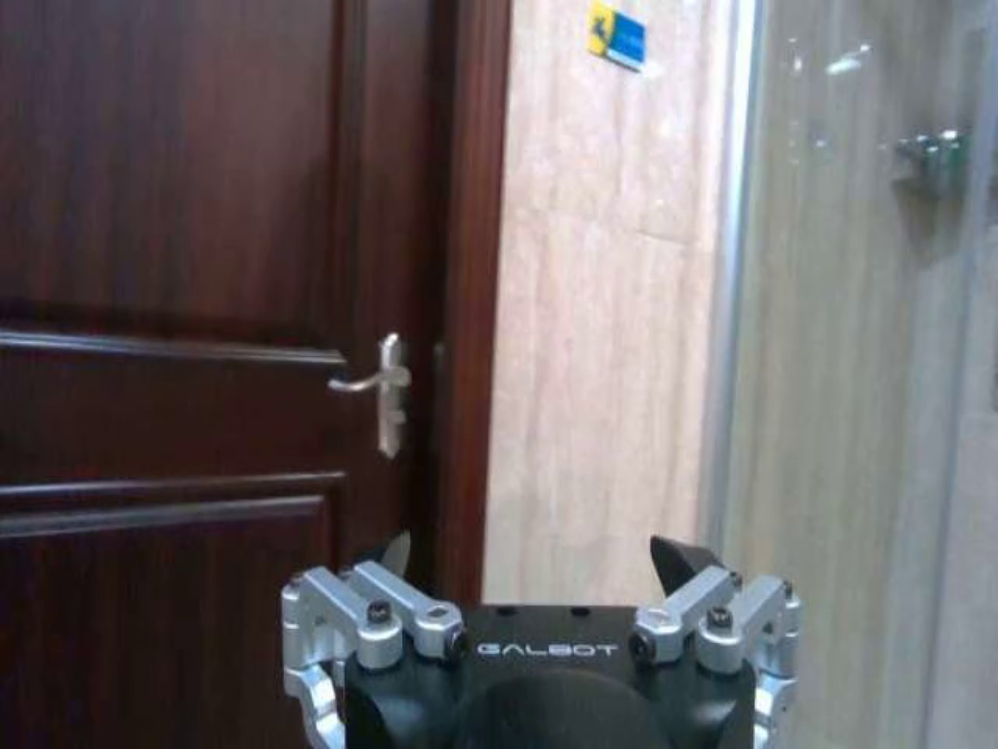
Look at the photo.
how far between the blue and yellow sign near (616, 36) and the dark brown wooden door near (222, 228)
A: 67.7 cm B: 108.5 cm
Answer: A
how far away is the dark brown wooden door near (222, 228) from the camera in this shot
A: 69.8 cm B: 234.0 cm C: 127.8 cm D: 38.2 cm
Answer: A
